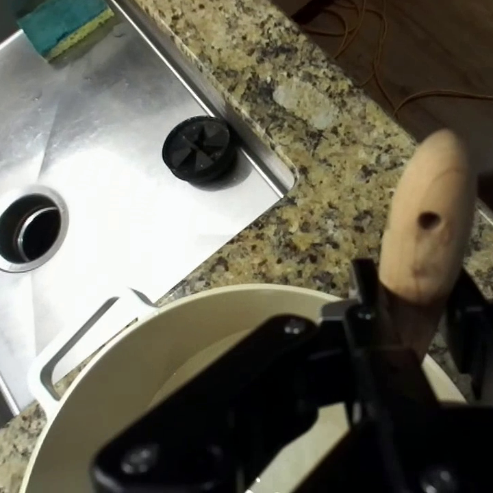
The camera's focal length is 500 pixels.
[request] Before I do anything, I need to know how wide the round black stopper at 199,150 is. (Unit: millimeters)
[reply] 88
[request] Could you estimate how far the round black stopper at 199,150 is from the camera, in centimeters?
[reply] 57.6
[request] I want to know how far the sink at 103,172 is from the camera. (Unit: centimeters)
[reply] 62.5
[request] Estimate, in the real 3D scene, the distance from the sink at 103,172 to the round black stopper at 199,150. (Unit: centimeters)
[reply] 14.1
